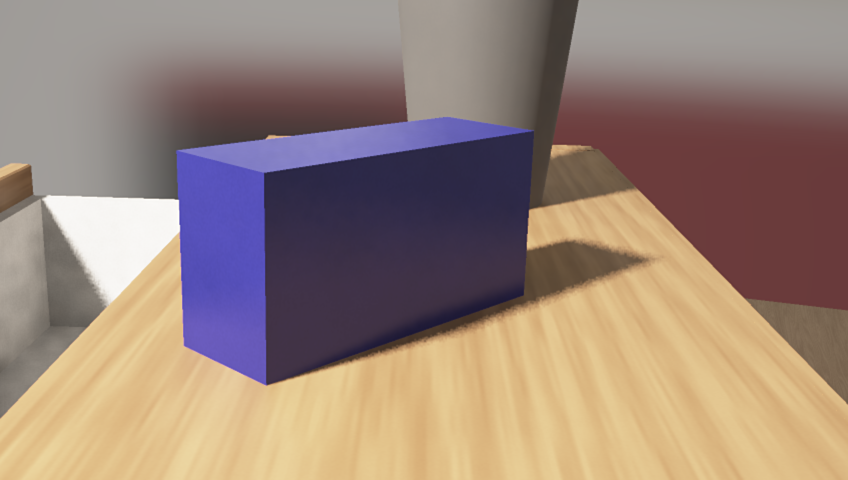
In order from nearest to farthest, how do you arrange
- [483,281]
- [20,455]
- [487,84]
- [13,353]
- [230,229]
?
[20,455]
[230,229]
[483,281]
[487,84]
[13,353]

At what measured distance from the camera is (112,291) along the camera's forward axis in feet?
1.870

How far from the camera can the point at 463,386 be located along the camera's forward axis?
237 millimetres

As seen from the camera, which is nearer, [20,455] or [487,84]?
[20,455]

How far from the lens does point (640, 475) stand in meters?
0.197

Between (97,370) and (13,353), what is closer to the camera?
(97,370)

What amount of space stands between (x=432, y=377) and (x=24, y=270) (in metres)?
0.369

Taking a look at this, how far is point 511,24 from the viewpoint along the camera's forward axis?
38.1 cm

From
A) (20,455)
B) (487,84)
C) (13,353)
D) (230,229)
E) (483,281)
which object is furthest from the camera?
(13,353)

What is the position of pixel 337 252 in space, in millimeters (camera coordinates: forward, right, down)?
(242, -22, 3)

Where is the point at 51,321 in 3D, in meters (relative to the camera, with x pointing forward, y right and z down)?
(0.575, -0.220, 0.048)

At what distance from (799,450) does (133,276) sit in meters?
0.437

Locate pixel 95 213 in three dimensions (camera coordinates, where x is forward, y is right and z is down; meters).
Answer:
(0.557, -0.189, -0.015)

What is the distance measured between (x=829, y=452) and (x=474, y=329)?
100mm

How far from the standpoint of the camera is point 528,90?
0.394 metres

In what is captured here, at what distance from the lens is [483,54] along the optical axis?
38.4 cm

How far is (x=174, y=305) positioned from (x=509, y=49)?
0.569 ft

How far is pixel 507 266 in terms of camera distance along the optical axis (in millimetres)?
296

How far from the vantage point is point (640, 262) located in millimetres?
346

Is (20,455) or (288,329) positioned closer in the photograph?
(20,455)

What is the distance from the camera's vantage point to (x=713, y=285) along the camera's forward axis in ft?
1.058

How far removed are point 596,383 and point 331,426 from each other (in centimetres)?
6.9

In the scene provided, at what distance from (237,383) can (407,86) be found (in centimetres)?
20.9
